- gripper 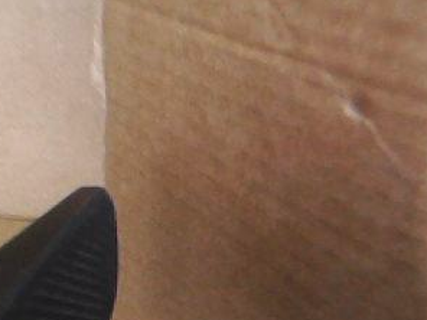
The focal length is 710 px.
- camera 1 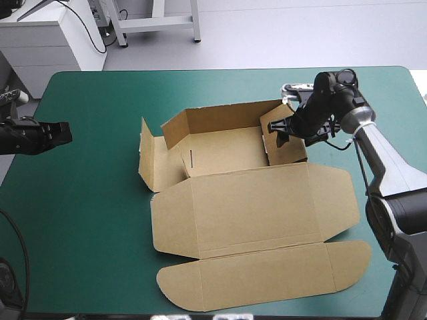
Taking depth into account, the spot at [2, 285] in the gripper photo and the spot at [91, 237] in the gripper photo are 1 inch apart.
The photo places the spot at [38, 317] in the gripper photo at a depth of 4 inches.
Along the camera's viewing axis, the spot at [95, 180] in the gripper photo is 9 inches out.
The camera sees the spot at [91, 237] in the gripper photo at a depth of 4 inches.
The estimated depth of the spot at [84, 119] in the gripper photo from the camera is 9 inches.
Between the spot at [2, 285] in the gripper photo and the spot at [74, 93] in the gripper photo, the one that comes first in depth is the spot at [2, 285] in the gripper photo.
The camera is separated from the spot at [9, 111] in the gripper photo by 9 inches.
